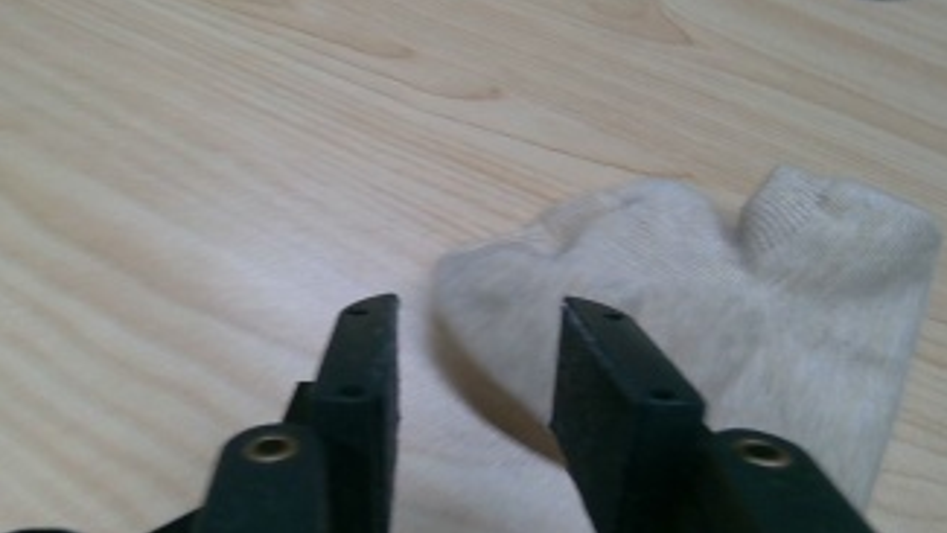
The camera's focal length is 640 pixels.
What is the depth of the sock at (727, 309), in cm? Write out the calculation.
Actual size: about 11.1 cm
Edges: (484, 245), (909, 358)
Apparent size = sqrt((909 - 484)^2 + (358 - 245)^2) = 440 px
Distance from the camera = focal length * actual size / apparent size = 640 * 11.1 / 440 = 16.1 cm
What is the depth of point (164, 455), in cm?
14.1
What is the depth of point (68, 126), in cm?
18.3
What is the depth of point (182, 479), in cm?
13.8
